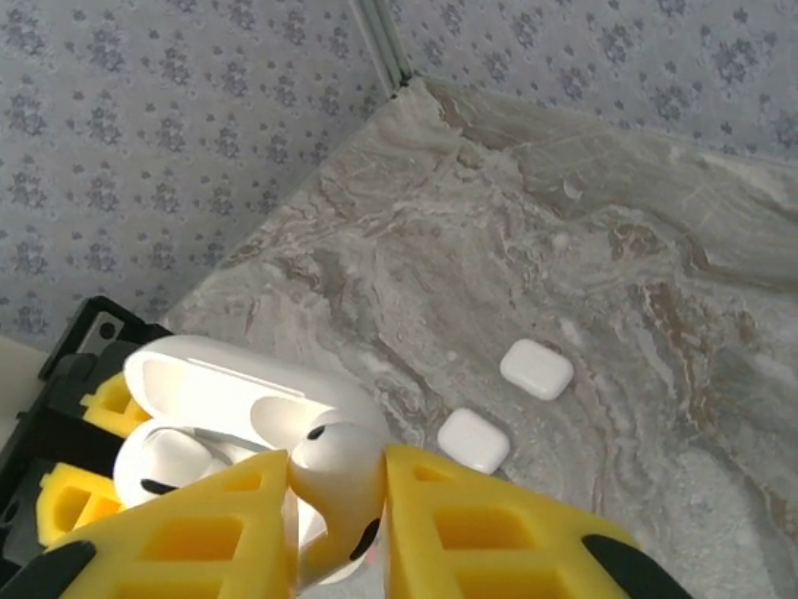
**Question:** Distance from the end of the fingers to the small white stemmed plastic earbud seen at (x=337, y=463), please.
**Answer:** Approximately 12 millimeters.

